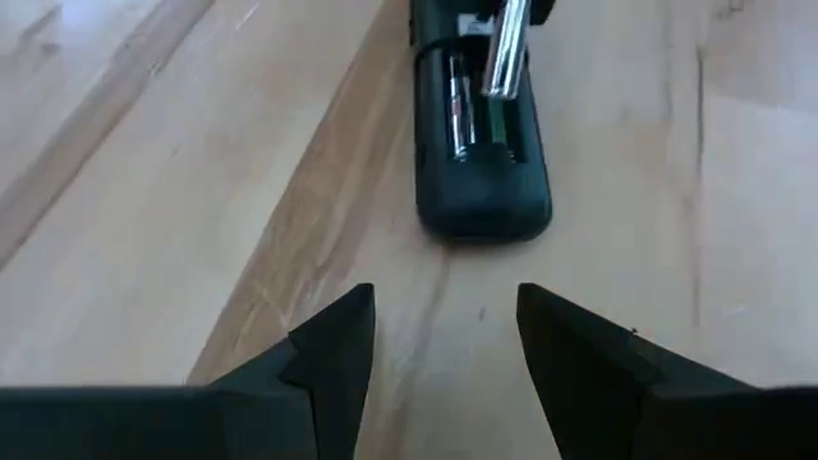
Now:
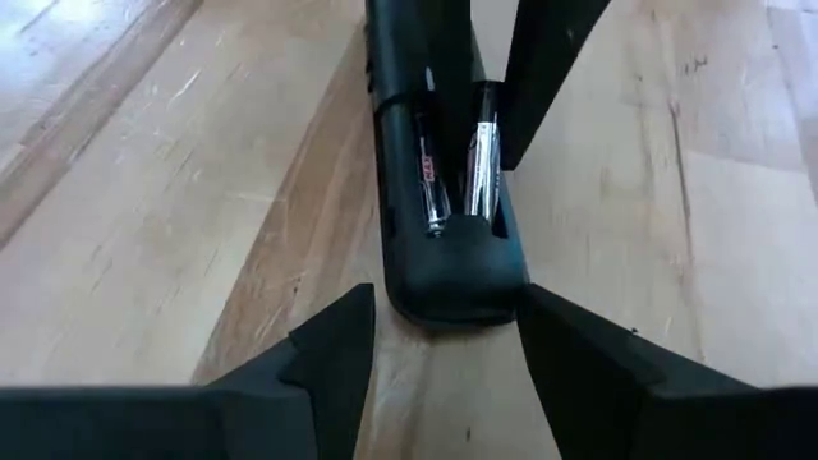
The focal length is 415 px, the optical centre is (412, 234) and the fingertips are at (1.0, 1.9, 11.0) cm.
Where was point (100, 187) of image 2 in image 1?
[165, 107]
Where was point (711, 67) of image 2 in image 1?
[745, 13]
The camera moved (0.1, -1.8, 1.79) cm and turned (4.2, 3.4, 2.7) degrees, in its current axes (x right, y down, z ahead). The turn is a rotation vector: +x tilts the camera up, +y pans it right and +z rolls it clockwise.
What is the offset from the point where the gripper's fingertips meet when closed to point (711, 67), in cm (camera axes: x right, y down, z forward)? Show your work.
Same point in image 1: (745, 13)
Lens distortion: small
Corrected for the turn = (745, 13) rotated by (-4.2, -3.4, -2.7) degrees = (687, 45)
Shift in x = 687 − 711 = -24 px
Pixels from centre = 687 − 412 = 275 px
Depth = (focal length × move right − pixels from centre × move ahead) ÷ shift = (415 × 0.1 − 275 × 1.79) ÷ (-24) = (41.5 − 492.25) ÷ (-24) = -450.75 ÷ (-24) = 18.8 cm
Right of the camera ≈ 13.8 cm
Down from the camera ≈ -7.7 cm
Offset = (right, down, depth) − fingertips = (13.8, -7.7, 18.8) − (1.0, 1.9, 11.0) = (12.8, -9.6, 7.8) cm
Between the fingers? no
